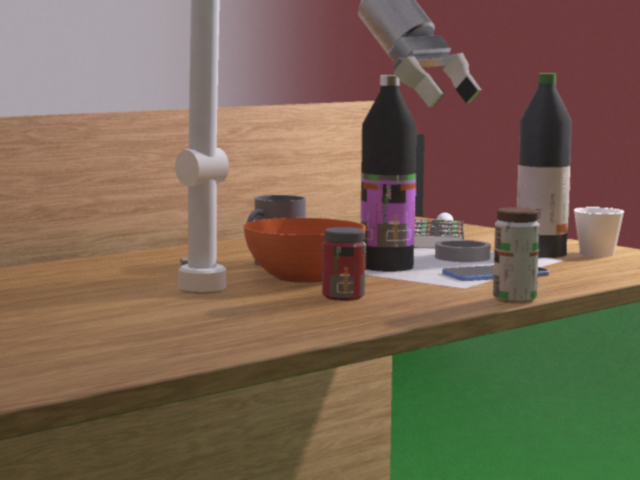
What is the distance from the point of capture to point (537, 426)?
14.119 feet

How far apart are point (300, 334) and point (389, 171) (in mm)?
507

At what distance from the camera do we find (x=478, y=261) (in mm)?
2357

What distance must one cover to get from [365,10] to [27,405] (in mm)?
652

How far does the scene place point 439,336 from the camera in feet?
6.144

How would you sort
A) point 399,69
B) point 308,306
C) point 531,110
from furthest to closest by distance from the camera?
1. point 531,110
2. point 308,306
3. point 399,69

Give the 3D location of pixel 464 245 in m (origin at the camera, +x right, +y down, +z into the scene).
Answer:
(0.249, 0.009, 2.433)

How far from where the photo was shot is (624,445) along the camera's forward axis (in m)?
4.118

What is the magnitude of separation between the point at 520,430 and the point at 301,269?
229.3 cm

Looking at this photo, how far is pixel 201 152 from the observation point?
2.037 metres

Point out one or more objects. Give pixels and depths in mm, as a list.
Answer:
- jar [343, 264]: 2004 mm
- bowl [291, 250]: 2101 mm

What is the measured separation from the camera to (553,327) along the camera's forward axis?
5.715m

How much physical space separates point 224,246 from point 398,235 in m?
0.385

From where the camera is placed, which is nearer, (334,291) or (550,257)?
(334,291)

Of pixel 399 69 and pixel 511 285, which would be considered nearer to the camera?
pixel 399 69

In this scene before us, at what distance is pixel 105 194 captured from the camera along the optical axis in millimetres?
2461

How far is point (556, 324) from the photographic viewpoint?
227.26 inches

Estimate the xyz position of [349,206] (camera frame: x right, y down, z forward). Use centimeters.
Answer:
(6.0, -6.8, 287.3)
